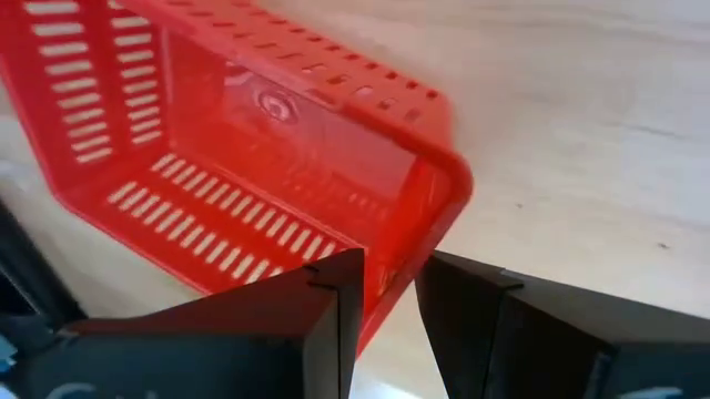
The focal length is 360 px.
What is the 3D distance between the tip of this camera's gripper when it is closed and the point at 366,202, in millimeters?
70

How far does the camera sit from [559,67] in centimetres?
11.9

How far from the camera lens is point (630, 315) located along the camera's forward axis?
5.1 cm

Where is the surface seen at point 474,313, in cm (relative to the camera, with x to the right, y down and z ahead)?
(2.2, 2.1, 6.8)

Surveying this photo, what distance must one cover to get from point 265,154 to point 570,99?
137 millimetres

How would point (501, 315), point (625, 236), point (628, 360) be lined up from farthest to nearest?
1. point (625, 236)
2. point (501, 315)
3. point (628, 360)

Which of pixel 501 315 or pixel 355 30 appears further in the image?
pixel 355 30

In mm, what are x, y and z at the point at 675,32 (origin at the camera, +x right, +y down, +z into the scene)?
(87, -47, 98)

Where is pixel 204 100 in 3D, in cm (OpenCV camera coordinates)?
(-7.8, -5.2, 18.2)

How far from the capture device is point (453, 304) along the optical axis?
0.076m

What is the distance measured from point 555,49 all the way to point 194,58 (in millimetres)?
154

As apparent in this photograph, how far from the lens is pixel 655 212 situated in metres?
0.124

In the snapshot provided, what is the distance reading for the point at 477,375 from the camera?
0.064 m

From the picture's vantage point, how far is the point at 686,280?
0.427ft

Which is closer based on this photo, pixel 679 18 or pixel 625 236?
pixel 679 18

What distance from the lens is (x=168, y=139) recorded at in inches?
7.92

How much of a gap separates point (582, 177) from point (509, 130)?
32 millimetres

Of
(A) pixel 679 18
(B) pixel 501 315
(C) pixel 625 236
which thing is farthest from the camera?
(C) pixel 625 236

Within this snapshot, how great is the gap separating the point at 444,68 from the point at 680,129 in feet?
0.255

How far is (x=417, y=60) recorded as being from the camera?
143mm

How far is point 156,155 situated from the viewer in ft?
0.649

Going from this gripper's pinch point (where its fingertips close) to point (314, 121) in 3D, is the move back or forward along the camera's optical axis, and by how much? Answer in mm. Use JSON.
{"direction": "forward", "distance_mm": 56}

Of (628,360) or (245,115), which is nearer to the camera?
(628,360)

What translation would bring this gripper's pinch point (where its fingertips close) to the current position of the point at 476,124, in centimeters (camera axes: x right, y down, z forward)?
(3.8, -5.0, 3.5)

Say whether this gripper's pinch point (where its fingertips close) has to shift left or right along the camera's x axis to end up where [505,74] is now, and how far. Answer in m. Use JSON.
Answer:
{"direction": "right", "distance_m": 0.043}

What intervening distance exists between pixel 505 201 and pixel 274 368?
14.1 centimetres
